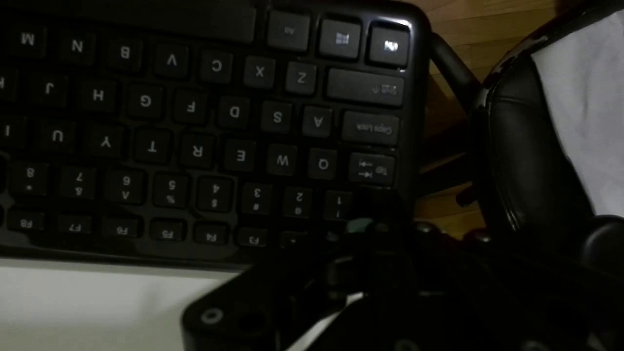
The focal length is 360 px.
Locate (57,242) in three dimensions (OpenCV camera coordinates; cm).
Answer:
(-11.0, 2.8, 15.3)

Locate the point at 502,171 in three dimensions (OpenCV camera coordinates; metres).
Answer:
(0.261, -0.007, 0.497)

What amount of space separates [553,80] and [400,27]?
430 mm

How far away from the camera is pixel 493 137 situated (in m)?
0.495

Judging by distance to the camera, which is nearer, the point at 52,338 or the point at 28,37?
the point at 28,37

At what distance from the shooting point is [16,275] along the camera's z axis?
0.173m

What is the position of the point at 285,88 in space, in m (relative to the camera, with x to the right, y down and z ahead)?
(-0.013, -0.040, 0.161)

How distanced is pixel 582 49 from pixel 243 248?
0.549 metres

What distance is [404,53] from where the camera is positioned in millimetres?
168

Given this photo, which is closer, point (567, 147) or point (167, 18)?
point (167, 18)

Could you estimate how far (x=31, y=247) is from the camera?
15.2cm

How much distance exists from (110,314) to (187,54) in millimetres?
135

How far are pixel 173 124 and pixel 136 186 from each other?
0.104 feet

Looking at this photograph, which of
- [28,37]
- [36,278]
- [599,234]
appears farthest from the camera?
[599,234]

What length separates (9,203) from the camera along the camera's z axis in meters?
0.151

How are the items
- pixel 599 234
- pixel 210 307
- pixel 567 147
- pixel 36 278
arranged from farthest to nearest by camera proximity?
pixel 567 147, pixel 599 234, pixel 36 278, pixel 210 307

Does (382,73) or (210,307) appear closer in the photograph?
(210,307)

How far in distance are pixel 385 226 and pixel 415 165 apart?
0.056m

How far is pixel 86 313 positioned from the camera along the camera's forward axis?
0.179 m

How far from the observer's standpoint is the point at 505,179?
0.497m

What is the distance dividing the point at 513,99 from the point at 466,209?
549 millimetres

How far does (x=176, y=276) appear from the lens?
18.2 cm

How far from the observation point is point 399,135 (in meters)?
0.171
